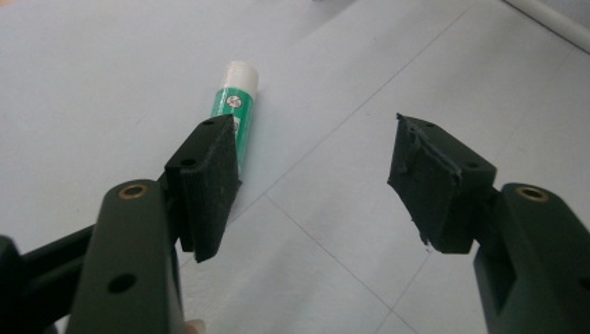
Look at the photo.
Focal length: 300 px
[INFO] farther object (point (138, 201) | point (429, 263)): point (429, 263)
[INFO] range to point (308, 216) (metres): 0.174
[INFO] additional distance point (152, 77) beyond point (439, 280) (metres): 0.068
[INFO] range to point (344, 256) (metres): 0.163
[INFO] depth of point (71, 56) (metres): 0.234
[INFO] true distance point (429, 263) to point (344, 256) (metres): 0.046
